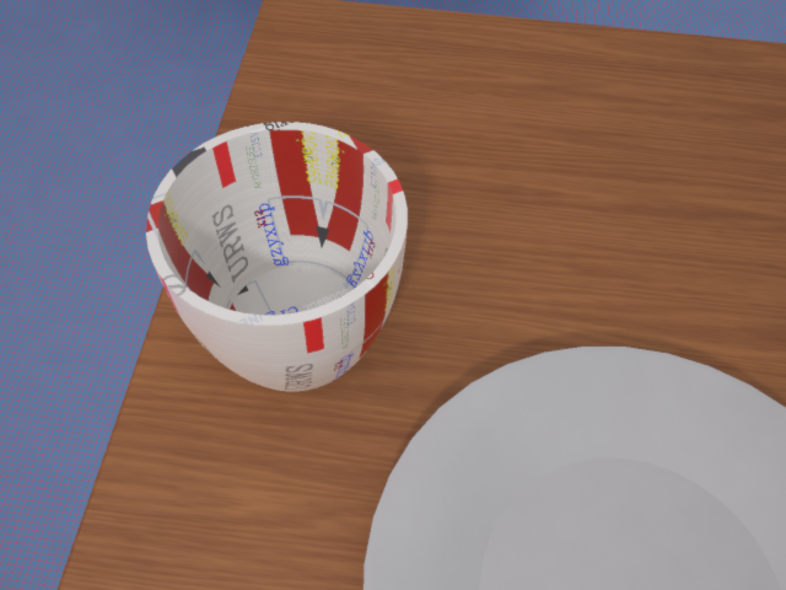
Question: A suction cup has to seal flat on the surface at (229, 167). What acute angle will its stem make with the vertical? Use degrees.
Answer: 87 deg

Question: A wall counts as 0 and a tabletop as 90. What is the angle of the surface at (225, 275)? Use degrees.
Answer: 18 deg

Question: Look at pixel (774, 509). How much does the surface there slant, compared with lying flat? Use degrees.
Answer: 23 deg

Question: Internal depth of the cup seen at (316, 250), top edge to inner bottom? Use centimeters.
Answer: 7 centimeters

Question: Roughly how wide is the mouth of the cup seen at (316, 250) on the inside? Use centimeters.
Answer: 8 centimeters

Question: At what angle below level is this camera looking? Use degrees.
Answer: 57 deg

